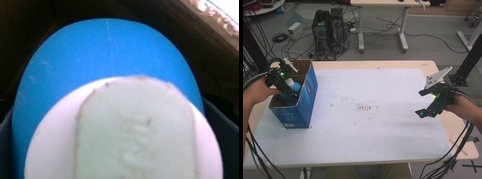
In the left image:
**Which of the point at [113, 122] or the point at [211, 23] is the shorter distance from the camera?**
the point at [113, 122]

**How far is the point at [117, 102] away from the point at [137, 151]?**
about 1.1 cm

**How far back is the point at [13, 11] relative to the point at [137, 151], as seen by the camera?**
about 6.9 cm

